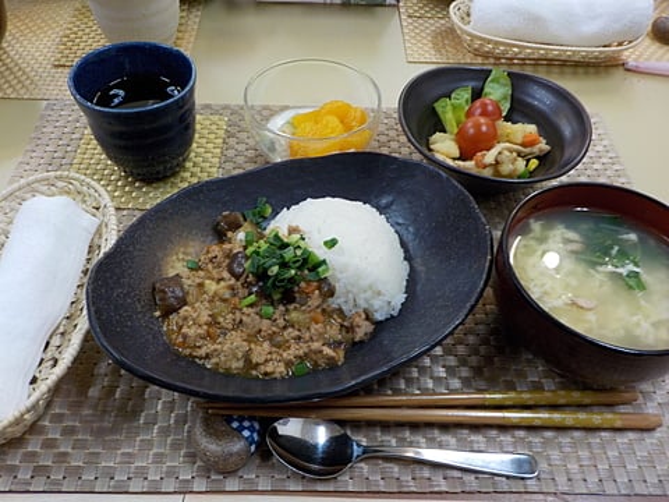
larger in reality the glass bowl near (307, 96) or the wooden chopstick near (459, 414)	The wooden chopstick.
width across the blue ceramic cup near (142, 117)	91 mm.
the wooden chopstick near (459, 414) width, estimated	6 mm.
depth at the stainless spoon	451 mm.
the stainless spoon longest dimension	135 mm.
